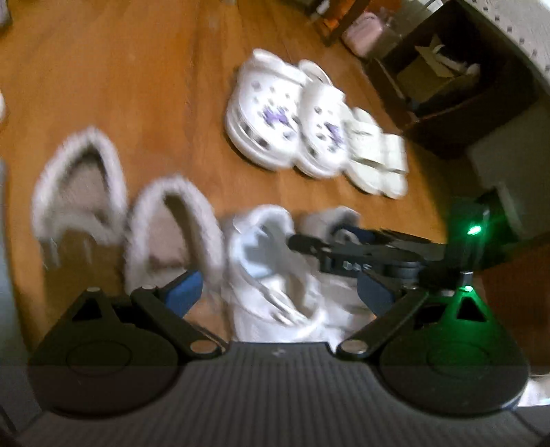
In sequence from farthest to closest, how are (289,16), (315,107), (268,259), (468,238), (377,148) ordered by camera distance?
(289,16) > (377,148) > (315,107) > (268,259) > (468,238)

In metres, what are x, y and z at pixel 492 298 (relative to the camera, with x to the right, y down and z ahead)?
(0.584, 0.224, 0.491)

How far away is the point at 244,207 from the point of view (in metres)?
0.369

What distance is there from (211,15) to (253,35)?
0.145m

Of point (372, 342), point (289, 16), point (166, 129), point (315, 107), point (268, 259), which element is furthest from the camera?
point (289, 16)

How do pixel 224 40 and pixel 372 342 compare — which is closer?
pixel 372 342

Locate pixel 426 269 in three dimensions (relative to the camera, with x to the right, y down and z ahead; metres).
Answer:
(0.122, 0.044, 0.184)

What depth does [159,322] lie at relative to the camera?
0.070 metres

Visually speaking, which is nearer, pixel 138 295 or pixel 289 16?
pixel 138 295

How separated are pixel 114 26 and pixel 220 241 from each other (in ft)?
1.829

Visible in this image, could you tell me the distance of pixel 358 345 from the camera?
61 mm

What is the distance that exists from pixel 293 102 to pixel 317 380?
15.53 inches

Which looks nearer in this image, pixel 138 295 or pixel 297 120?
pixel 138 295

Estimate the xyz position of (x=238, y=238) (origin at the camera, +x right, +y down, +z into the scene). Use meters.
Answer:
(-0.043, 0.022, 0.269)

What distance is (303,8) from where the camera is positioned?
952 millimetres

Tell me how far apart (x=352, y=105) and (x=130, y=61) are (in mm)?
632

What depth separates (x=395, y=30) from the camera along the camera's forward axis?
0.826 m

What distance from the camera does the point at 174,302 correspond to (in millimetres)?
101

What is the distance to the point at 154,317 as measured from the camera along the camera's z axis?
7.3 cm

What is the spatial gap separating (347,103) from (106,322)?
798mm

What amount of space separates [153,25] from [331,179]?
548 mm

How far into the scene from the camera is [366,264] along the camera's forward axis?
0.188 metres

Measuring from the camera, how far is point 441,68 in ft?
2.203
